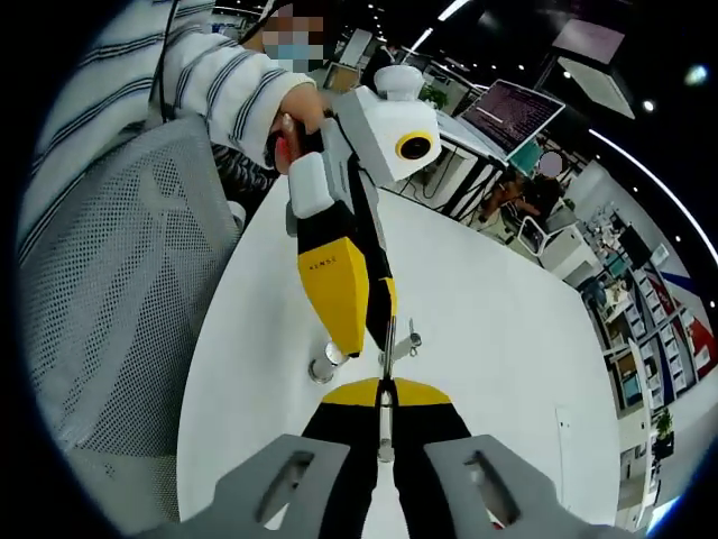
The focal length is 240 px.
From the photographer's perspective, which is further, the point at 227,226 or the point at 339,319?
the point at 227,226

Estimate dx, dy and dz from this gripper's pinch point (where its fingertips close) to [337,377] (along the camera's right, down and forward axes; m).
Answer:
(-0.040, 0.039, 0.090)

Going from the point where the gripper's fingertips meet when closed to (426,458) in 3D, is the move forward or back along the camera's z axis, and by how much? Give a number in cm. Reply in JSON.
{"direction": "back", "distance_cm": 7.8}

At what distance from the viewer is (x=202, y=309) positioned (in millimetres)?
223

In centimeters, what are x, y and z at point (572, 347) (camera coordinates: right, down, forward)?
(54.8, 20.2, 46.4)

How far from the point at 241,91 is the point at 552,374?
0.639 metres

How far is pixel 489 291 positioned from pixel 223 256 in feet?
1.451

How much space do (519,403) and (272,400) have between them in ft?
1.144

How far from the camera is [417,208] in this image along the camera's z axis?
1.595ft

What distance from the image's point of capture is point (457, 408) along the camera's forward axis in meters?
0.243

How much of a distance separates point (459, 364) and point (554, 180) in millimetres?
2159

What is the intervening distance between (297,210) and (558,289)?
0.843 m

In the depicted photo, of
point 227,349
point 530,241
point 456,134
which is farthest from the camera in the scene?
point 530,241

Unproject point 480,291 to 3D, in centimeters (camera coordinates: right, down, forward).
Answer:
(19.4, 3.1, 40.3)

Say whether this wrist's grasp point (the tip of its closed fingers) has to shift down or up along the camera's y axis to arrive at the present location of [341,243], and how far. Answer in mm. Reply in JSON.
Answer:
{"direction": "up", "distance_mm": 76}

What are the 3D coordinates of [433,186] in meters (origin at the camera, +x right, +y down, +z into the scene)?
(0.557, -0.820, 2.086)

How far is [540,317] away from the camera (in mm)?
459

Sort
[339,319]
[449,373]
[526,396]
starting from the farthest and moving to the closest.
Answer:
1. [526,396]
2. [449,373]
3. [339,319]

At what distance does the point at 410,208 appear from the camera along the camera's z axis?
47.2 cm

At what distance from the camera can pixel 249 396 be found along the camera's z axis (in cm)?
16.9

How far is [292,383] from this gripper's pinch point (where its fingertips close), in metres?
0.112

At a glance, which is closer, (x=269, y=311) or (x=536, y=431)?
(x=269, y=311)

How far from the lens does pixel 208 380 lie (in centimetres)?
15.8

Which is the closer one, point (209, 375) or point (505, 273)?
point (209, 375)

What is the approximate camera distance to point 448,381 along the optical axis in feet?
0.864

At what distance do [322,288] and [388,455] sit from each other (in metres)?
0.180

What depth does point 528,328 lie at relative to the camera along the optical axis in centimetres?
40.8
